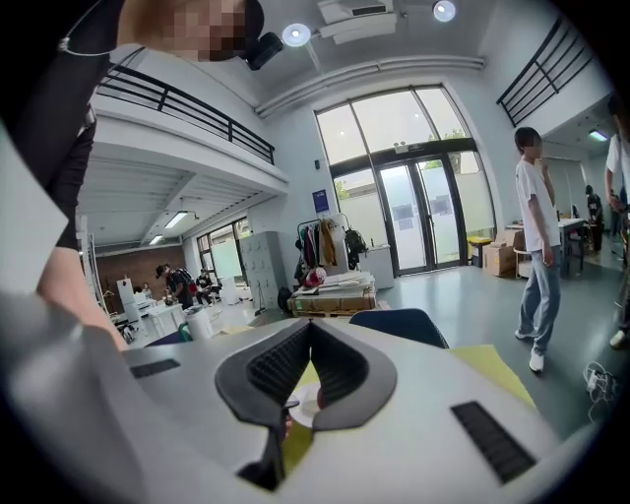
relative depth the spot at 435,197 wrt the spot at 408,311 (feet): 6.6
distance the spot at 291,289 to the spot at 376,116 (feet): 15.4
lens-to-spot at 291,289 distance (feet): 11.7
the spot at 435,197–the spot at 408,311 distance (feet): 10.6
